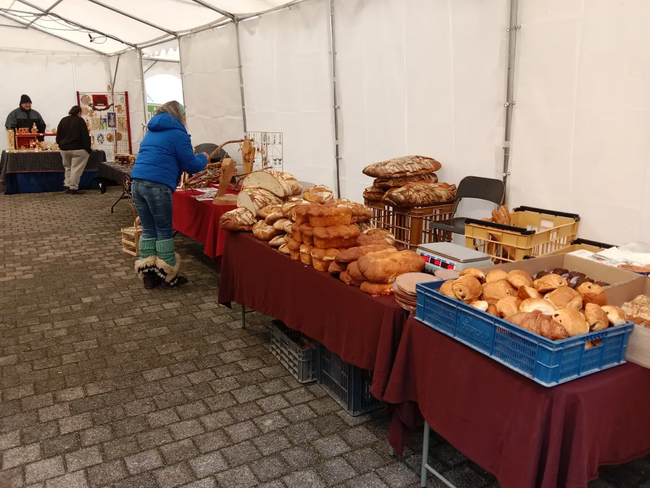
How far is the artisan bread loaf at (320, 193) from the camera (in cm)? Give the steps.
Endpoints: (302, 194), (333, 194)
Real span ≈ 17.9 cm
Span in pixels = 333 − 302 = 31 px
Focal length ≈ 510 px
Distance from the camera = focal length × real span ÷ span in pixels = 510 × 17.9 ÷ 31 = 294.5 cm
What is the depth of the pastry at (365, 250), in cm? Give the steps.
Endpoints: (337, 262), (387, 244)
Real span ≈ 26.5 cm
Span in pixels = √((387 − 337)² + (262 − 244)²) = 53 px
Distance from the camera = focal length × real span ÷ span in pixels = 510 × 26.5 ÷ 53 = 255.0 cm
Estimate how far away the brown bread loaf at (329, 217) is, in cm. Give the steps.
Endpoints: (308, 215), (351, 215)
Real span ≈ 22.6 cm
Span in pixels = 351 − 308 = 43 px
Distance from the camera = focal length × real span ÷ span in pixels = 510 × 22.6 ÷ 43 = 268.0 cm
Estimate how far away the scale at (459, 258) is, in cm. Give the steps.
Endpoints: (422, 257), (489, 256)
Real span ≈ 34.5 cm
Span in pixels = √((489 − 422)² + (257 − 256)²) = 67 px
Distance from the camera = focal length × real span ÷ span in pixels = 510 × 34.5 ÷ 67 = 262.6 cm
